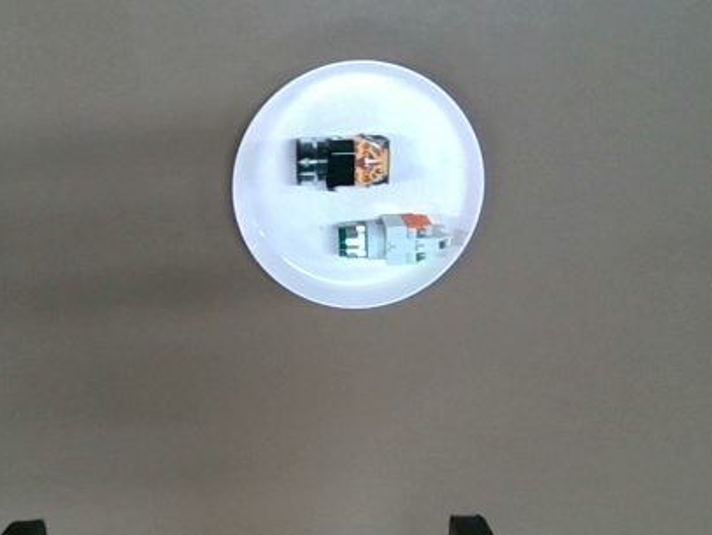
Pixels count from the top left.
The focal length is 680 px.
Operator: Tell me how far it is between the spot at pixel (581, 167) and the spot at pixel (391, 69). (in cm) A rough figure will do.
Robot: 16 centimeters
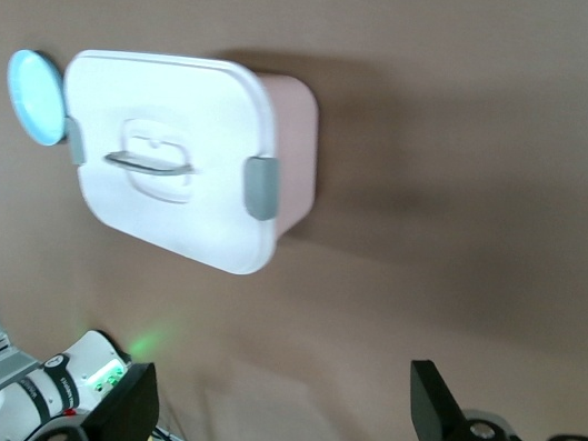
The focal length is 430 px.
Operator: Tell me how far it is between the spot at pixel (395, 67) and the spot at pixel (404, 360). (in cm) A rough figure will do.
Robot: 39 centimeters
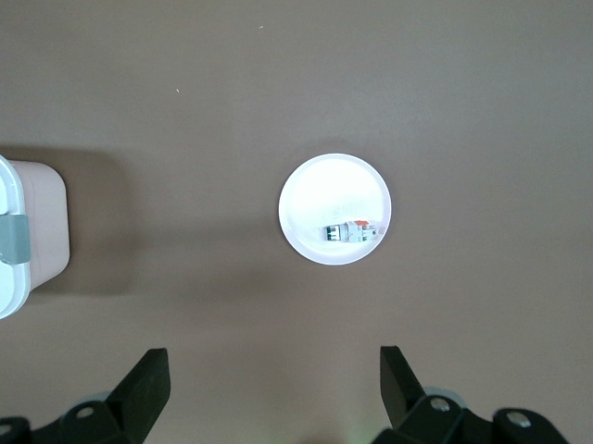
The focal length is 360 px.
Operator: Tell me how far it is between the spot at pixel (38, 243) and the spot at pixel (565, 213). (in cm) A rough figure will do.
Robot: 83 centimeters
